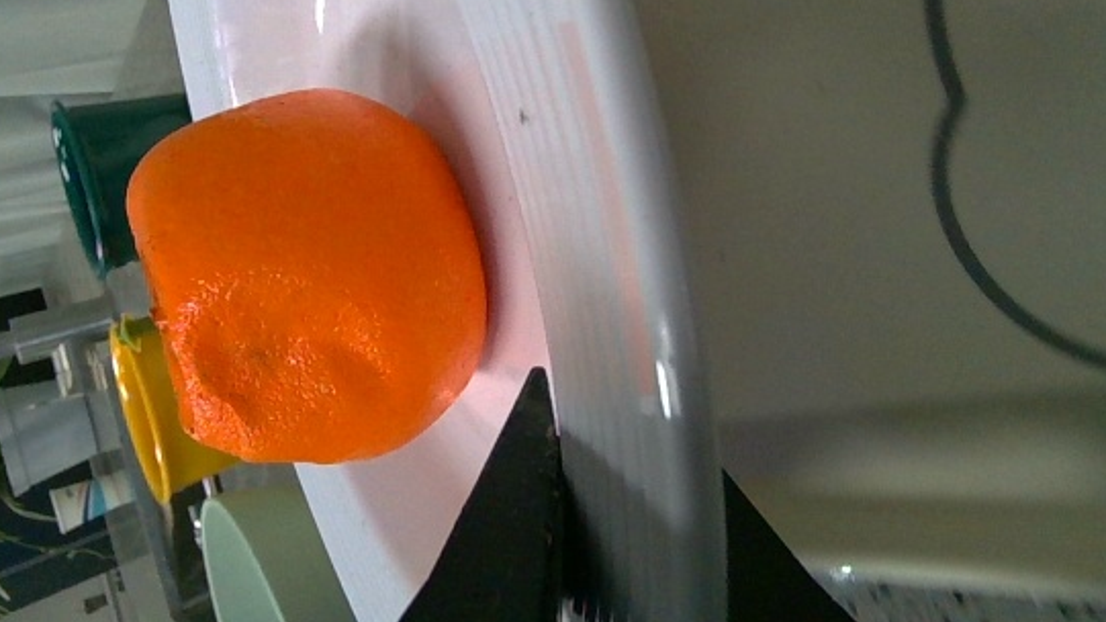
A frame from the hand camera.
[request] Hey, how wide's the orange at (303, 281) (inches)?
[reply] 2 inches
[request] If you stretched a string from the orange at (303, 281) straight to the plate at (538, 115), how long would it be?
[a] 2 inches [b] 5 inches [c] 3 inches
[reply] [c] 3 inches
